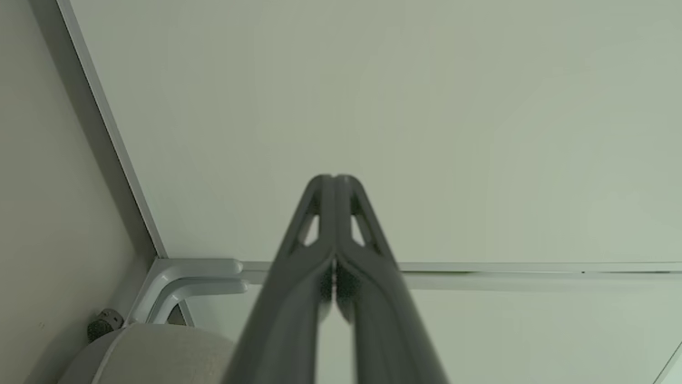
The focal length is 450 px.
how much farther the point at (288, 196) is than the point at (617, 113) - 14 cm
sensor-to-point at (261, 55) distance - 64 cm
the point at (657, 339) observed depth - 96 cm
range to the point at (112, 70) - 66 cm
the point at (288, 196) to the point at (528, 120) straight line - 42 cm
